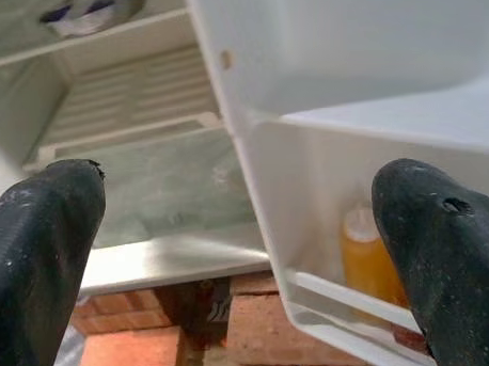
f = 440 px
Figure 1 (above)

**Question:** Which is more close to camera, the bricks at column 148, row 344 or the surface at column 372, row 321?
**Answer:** surface at column 372, row 321

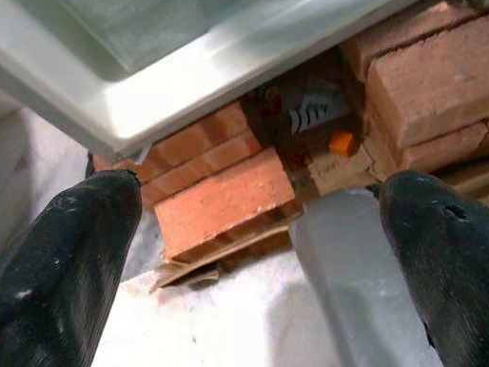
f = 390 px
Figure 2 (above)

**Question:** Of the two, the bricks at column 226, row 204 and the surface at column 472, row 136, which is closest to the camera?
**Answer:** surface at column 472, row 136

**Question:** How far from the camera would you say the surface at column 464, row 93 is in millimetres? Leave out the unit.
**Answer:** 385

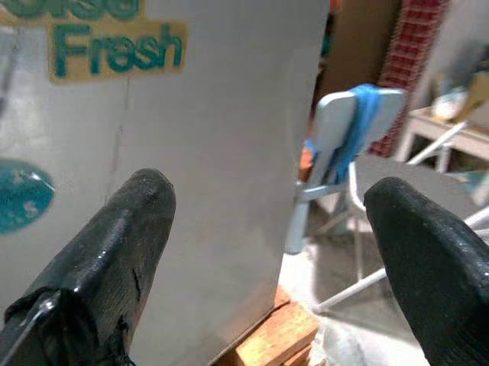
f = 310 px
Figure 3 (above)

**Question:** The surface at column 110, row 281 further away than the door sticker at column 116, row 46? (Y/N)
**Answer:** N.

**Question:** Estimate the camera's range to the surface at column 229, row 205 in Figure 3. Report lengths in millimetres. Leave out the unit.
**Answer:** 418

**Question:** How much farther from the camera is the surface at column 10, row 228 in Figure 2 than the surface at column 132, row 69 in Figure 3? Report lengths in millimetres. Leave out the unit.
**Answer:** 526

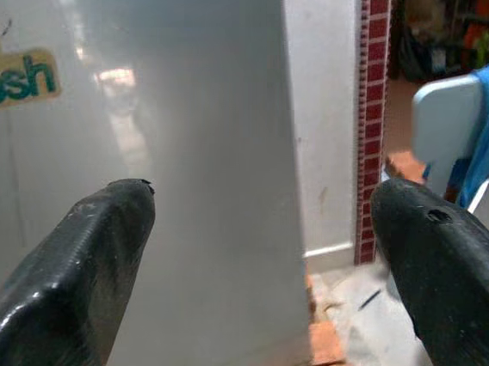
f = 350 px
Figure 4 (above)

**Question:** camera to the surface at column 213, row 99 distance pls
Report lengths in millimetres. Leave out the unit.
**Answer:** 408

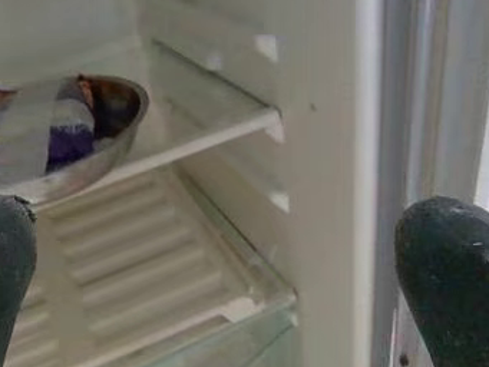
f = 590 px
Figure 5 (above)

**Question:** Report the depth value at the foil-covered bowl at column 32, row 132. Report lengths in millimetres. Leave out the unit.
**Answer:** 377

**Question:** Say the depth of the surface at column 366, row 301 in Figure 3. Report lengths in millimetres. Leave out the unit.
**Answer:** 1009

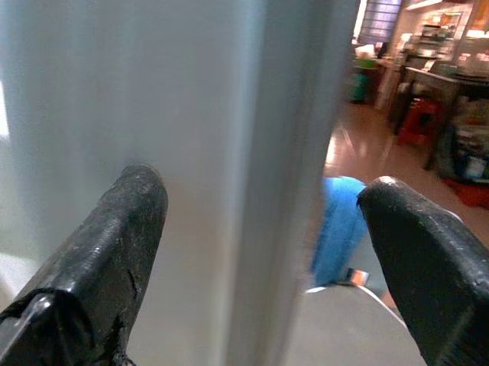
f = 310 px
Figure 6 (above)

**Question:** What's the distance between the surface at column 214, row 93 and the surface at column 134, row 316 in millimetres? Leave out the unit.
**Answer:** 65

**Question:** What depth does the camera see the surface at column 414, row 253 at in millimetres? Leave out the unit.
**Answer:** 74

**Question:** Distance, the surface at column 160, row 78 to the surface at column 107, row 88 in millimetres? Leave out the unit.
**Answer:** 18

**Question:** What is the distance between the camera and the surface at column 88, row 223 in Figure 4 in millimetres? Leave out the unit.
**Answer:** 69

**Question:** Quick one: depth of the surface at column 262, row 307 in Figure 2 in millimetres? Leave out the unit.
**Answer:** 558

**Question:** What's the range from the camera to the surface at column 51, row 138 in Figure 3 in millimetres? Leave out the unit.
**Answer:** 226

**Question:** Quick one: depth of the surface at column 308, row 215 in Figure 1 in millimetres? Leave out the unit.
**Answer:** 538

